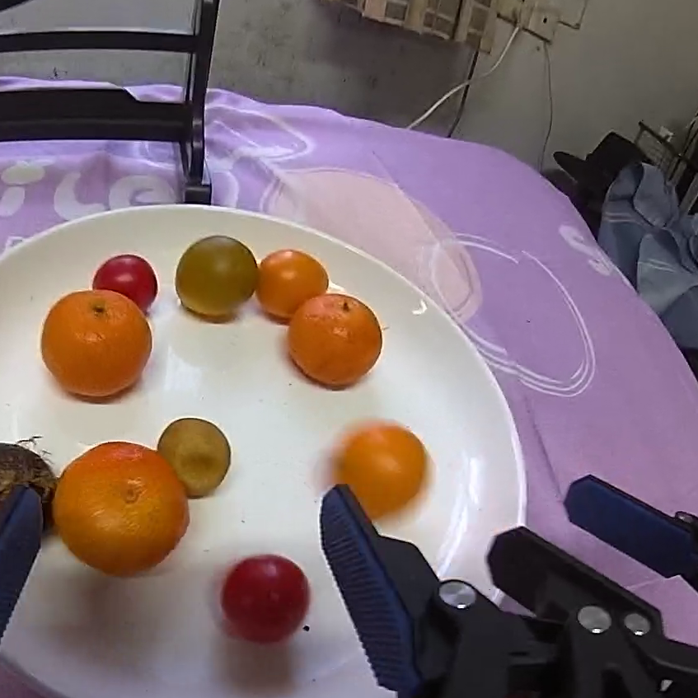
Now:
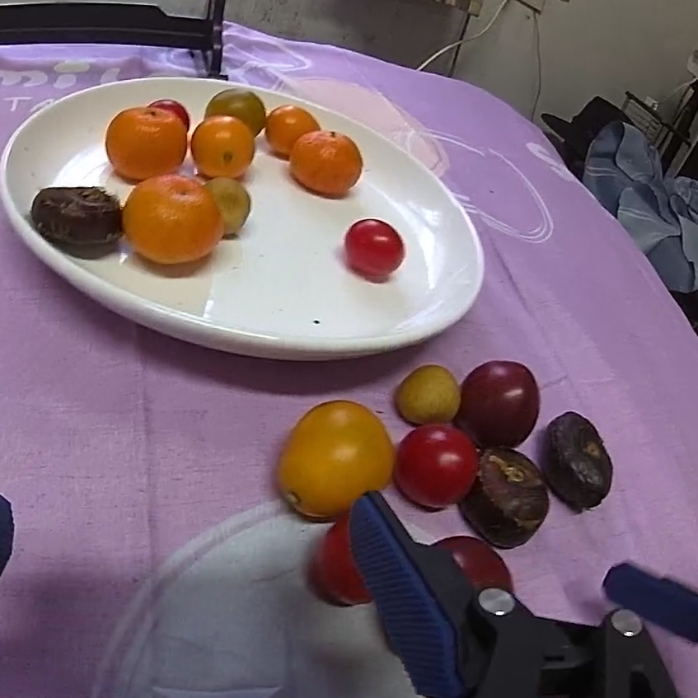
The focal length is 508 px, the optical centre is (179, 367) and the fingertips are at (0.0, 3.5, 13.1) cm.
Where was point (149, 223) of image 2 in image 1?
[89, 541]
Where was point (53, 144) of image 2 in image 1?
out of view
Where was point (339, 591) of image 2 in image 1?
out of view
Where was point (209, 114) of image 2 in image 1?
[182, 278]
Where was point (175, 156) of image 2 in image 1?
[130, 365]
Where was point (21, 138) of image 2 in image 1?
out of view
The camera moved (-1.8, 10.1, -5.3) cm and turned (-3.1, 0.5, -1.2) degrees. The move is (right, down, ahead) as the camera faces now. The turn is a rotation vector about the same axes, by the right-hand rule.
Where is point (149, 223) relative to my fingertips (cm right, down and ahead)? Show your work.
In image 1: (89, 541)
Lens distortion: small
With the camera's turn undone = (89, 541) rotated by (3.1, -0.5, 1.2) degrees = (83, 509)
Shift in y = 509 - 223 = 286 px
Pixels from centre = 509 - 367 = 142 px
Depth = (focal length * move down - pixels from centre * move ahead) / shift = (508 * 10.1 - 142 * (-5.3)) / 286 = (5130.8 - (-752.6)) / 286 = 5883.4 / 286 = 20.6 cm
Right of the camera ≈ -1.3 cm
Down from the camera ≈ -6.0 cm
Offset = (right, down, depth) - fingertips = (-1.3, -6.0, 20.6) - (0.0, 3.5, 13.1) = (-1.3, -9.5, 7.5) cm
If I closed now, would that point be between the fingertips? no
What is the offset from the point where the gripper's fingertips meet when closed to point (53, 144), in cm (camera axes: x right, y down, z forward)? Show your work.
In image 1: out of view, so can't triangulate
Depth by eye ≈ 26.0 cm
Right of the camera ≈ -7.1 cm
Down from the camera ≈ -12.6 cm
Offset = (right, down, depth) - fingertips = (-7.1, -12.6, 26.0) - (0.0, 3.5, 13.1) = (-7.1, -16.1, 12.9) cm
If I closed now, would that point be between the fingertips? no
